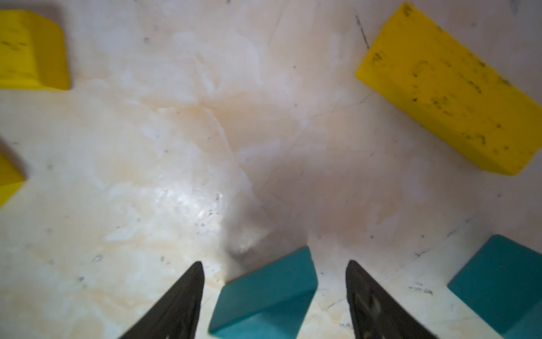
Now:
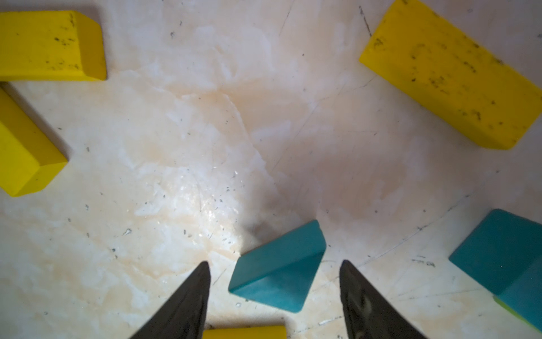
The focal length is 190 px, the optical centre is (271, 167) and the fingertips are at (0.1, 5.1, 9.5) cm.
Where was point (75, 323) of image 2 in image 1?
out of view
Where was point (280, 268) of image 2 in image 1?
[267, 307]
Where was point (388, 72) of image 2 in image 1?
[386, 89]
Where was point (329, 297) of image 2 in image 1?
[321, 327]
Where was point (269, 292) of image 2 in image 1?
[254, 334]
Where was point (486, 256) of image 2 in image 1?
[488, 288]
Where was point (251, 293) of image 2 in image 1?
[234, 335]
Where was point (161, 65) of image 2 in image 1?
[134, 74]
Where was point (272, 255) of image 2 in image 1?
[259, 289]
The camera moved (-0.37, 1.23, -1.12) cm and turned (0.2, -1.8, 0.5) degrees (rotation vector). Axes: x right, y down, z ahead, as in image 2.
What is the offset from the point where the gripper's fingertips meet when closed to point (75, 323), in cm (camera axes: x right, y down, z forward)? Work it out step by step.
Match in image 1: out of view, so can't triangulate
Depth by eye ≈ 14.5 cm
Right of the camera ≈ -15.0 cm
Down from the camera ≈ 11.1 cm
Offset = (right, down, depth) − fingertips = (-15.0, 11.1, 14.5) − (0.1, 5.1, 9.5) = (-15.1, 6.0, 5.0) cm
Would the fingertips close on that exact spot? no
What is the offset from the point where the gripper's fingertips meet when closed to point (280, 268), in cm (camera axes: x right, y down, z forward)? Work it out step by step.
Match in image 1: (267, 307)
Lens distortion: small
With the camera's turn undone = (267, 307) rotated by (-0.2, 1.8, -0.5) degrees = (274, 308)
Disparity in y = 308 − 268 = 40 px
Pixels from centre = 308 − 167 = 141 px
Depth = (focal length × move down − pixels from centre × move ahead) ÷ disparity = (190 × 1.23 − 141 × (-1.12)) ÷ 40 = (233.7 − (-157.92)) ÷ 40 = 391.62 ÷ 40 = 9.8 cm
Right of the camera ≈ 0.5 cm
Down from the camera ≈ 4.9 cm
Offset = (right, down, depth) − fingertips = (0.5, 4.9, 9.8) − (0.1, 5.1, 9.5) = (0.4, -0.2, 0.3) cm
Would the fingertips close on that exact spot? yes
